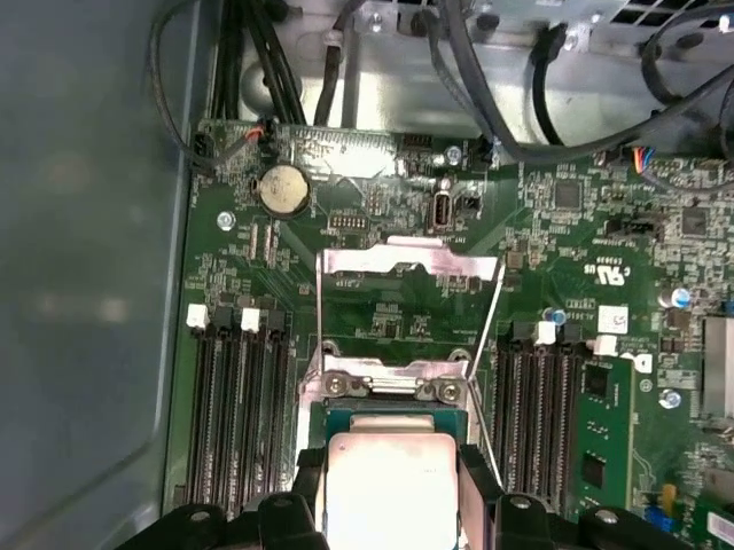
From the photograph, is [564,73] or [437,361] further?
[564,73]

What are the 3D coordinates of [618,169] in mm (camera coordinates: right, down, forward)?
(112, -49, 200)

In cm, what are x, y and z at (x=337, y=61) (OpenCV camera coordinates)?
(-1.3, -10.2, 21.2)

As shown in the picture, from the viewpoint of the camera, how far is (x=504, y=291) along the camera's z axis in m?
0.195

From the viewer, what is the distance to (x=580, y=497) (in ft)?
0.592

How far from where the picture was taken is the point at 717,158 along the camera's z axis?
0.687 ft

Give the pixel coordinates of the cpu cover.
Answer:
(408, 261)

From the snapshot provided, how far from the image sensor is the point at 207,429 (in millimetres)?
184

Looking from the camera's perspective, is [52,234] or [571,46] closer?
[52,234]

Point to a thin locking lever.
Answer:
(494, 300)

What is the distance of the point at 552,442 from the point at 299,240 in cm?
13.5

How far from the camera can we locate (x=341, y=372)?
186 millimetres

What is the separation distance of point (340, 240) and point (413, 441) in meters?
0.087

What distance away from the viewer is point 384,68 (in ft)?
0.699

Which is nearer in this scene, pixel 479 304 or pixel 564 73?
pixel 479 304

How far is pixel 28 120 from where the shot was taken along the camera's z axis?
0.316ft

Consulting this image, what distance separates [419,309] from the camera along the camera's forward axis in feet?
0.633

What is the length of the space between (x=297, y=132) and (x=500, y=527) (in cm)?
16.4

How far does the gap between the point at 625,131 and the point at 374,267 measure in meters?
0.129
